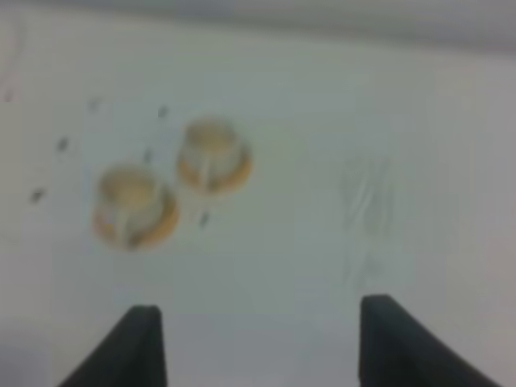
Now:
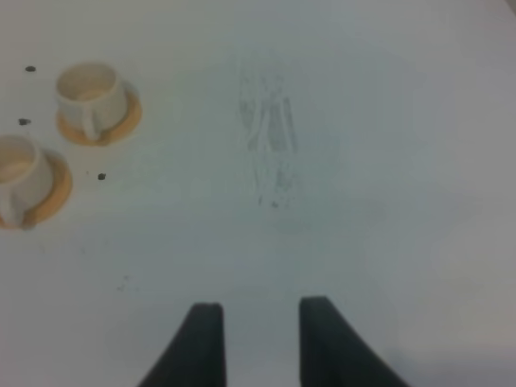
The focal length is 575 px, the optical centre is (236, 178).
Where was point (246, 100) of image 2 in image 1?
[348, 181]
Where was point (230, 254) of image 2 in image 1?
[306, 317]
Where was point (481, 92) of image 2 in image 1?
out of view
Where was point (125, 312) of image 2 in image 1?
[200, 345]
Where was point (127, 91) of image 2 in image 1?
[241, 149]
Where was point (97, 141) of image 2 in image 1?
[208, 187]
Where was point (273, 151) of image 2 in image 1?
[364, 233]
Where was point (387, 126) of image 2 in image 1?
[480, 235]
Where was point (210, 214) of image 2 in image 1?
[294, 276]
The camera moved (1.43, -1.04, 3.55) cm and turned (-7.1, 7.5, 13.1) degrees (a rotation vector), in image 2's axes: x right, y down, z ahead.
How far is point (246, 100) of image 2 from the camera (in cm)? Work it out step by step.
Match in image 1: (348, 181)
Lens distortion: small
Without the rotation = (348, 181) rotated by (7.1, -7.5, -13.1) degrees = (262, 94)
Disparity in x = 262 − 246 = 16 px
Pixels from centre = 262 − 236 = 26 px
Depth = (focal length × move right − pixels from centre × move ahead) ÷ disparity = (575 × 1.43 − 26 × 3.55) ÷ 16 = (822.25 − 92.3) ÷ 16 = 729.95 ÷ 16 = 45.6 cm
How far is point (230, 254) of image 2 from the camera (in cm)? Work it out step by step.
Match in image 1: (306, 317)
Lens distortion: small
Without the rotation = (306, 317) rotated by (7.1, -7.5, -13.1) degrees = (251, 233)
Disparity in x = 251 − 230 = 21 px
Pixels from centre = 251 − 236 = 15 px
Depth = (focal length × move right − pixels from centre × move ahead) ÷ disparity = (575 × 1.43 − 15 × 3.55) ÷ 21 = (822.25 − 53.25) ÷ 21 = 769 ÷ 21 = 36.6 cm
